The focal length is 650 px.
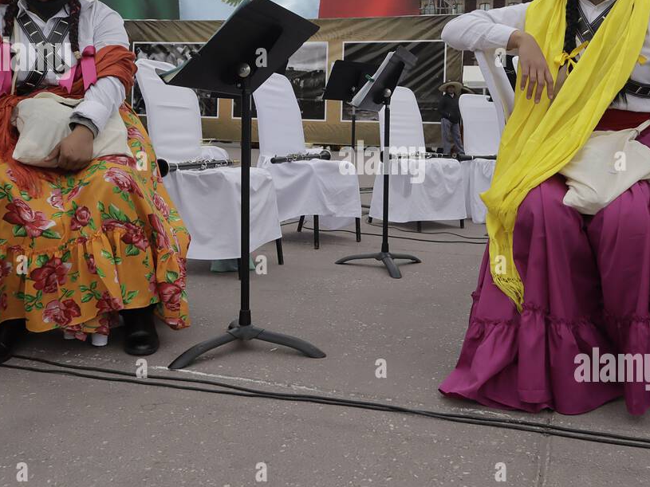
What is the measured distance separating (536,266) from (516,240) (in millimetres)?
126

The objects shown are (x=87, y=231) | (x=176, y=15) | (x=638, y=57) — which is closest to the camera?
(x=638, y=57)

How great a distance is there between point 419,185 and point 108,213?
375 cm

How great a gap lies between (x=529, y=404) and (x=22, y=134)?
2200 millimetres

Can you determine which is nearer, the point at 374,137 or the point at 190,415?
the point at 190,415

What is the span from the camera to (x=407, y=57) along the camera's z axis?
4424mm

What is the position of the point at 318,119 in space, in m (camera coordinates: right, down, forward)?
(-0.14, -2.94, 15.40)

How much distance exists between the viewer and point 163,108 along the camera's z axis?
13.9ft

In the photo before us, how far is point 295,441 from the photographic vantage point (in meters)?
1.94

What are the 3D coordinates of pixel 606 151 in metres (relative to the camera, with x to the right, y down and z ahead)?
(1.01, -0.33, 2.24)

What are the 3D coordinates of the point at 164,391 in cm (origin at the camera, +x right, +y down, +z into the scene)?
(-55, 51, 236)

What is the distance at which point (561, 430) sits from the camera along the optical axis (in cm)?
199

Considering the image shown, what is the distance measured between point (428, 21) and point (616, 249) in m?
12.1

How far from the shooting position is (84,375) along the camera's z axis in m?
2.52

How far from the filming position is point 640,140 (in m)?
2.38

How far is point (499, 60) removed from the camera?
2.50 m

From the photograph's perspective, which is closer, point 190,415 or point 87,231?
point 190,415

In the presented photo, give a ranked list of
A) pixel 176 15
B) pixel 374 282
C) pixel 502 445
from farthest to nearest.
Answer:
1. pixel 176 15
2. pixel 374 282
3. pixel 502 445

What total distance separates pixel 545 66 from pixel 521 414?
3.90 ft

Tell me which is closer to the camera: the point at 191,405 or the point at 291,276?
the point at 191,405

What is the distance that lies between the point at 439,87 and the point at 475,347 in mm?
11728

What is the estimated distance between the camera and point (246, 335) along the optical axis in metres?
2.77

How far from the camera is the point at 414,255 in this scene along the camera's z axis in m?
4.91
